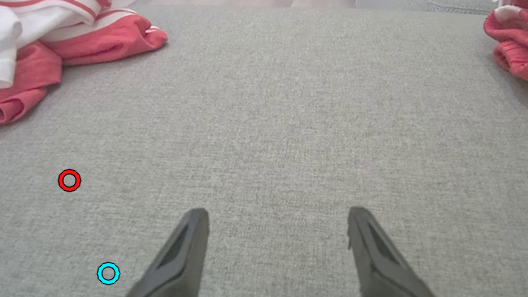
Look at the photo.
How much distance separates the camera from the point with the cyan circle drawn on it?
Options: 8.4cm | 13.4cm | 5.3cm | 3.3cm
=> 13.4cm
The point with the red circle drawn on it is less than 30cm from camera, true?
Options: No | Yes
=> Yes
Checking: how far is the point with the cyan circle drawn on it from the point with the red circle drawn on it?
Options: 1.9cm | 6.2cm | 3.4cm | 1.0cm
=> 6.2cm
